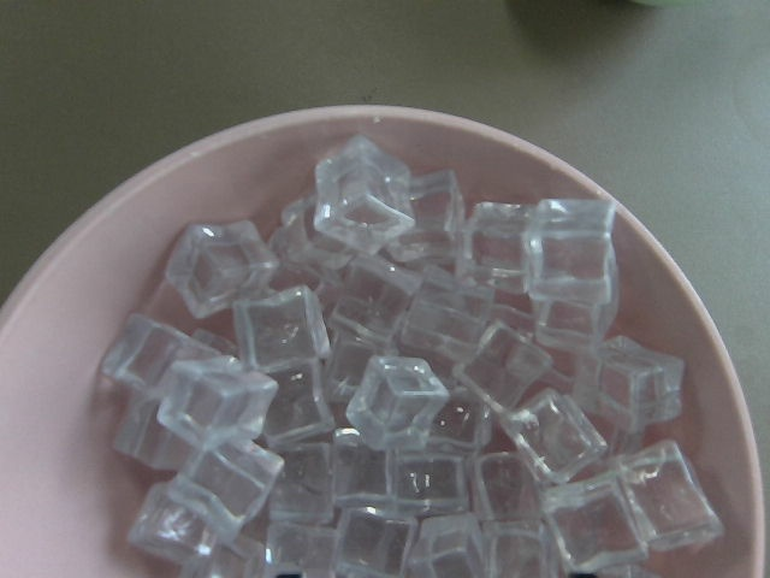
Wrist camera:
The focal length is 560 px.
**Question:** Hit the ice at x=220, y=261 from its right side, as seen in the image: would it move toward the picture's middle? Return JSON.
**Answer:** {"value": "no"}

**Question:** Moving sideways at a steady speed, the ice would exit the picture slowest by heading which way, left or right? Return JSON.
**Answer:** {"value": "right"}

